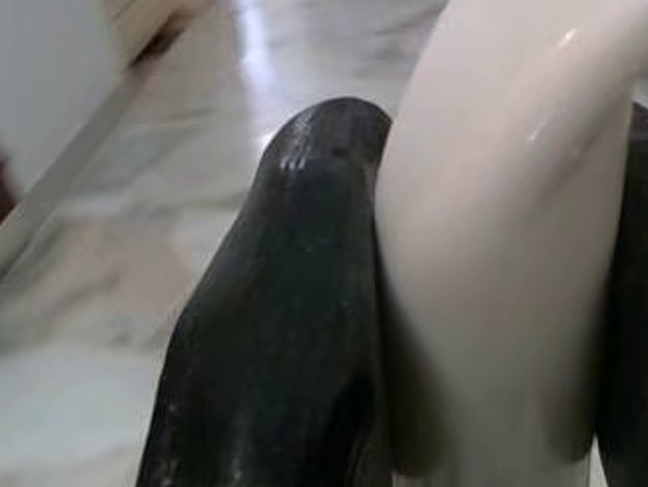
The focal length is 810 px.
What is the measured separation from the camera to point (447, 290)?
6.2cm

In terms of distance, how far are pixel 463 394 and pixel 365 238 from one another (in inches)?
0.60

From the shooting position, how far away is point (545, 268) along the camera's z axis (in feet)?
0.20

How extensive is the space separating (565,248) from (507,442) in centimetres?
2.1

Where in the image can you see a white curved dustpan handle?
[575,114]

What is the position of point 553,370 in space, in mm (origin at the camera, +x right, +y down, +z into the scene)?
(19, 10, 66)

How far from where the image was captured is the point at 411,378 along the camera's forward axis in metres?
0.07

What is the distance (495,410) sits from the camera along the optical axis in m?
0.07

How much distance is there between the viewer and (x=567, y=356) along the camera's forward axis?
66 millimetres

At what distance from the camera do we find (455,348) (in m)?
0.07

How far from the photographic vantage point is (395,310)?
65 millimetres

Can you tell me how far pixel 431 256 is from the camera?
0.06 metres

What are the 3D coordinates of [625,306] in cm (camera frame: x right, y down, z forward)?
(2.4, 0.5, 6.2)
